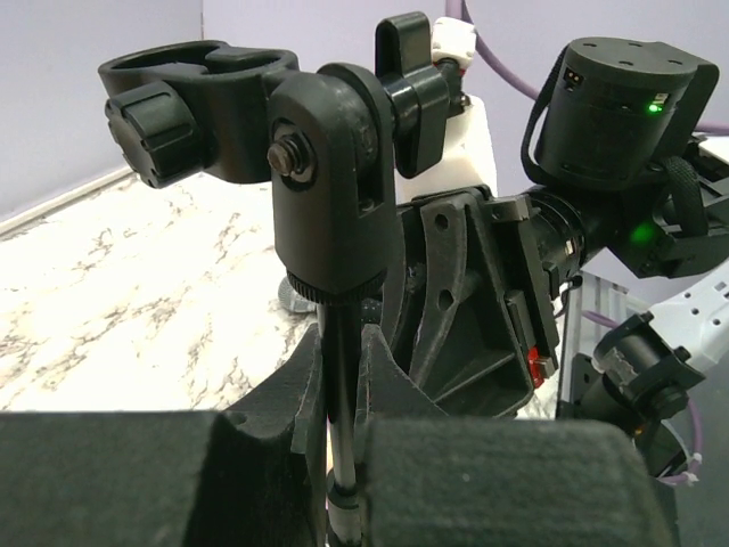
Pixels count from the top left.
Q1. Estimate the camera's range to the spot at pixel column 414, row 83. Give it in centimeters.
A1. 8.8

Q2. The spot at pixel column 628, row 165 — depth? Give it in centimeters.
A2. 21.4

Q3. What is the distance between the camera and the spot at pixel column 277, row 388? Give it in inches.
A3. 3.6

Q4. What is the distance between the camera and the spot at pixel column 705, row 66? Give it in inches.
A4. 8.0

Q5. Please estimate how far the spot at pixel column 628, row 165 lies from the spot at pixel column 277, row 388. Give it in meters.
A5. 0.204

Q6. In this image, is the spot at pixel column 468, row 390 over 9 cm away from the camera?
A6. yes

